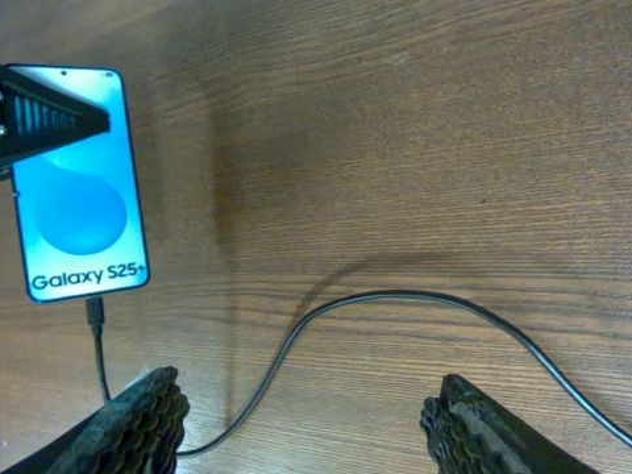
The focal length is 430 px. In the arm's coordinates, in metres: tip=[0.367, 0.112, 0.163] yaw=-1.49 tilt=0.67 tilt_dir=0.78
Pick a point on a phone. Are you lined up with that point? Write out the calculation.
Phone: at (75, 190)
Spot straight below the gripper: (447, 315)
Gap right in the picture ≈ -0.223 m
Gap up in the picture ≈ 0.077 m
Picture right, in the arm's axes = (cos(yaw), sin(yaw)) = (cos(-1.49), sin(-1.49)) = (0.081, -0.997)
Picture up, in the arm's axes = (-sin(yaw), cos(yaw)) = (0.997, 0.081)
Move = gap right × picture right + gap up × picture up = -0.223 × (0.081, -0.997) + 0.077 × (0.997, 0.081) = (0.059, 0.229) m
Target = tip + move = (0.367, 0.112) + (0.059, 0.229) = (0.426, 0.341) m
Length of the move = √(0.059² + 0.229²) = 0.236 m
Lined up (within 0.02 m)? 0.236 ≥ 0.02, so no
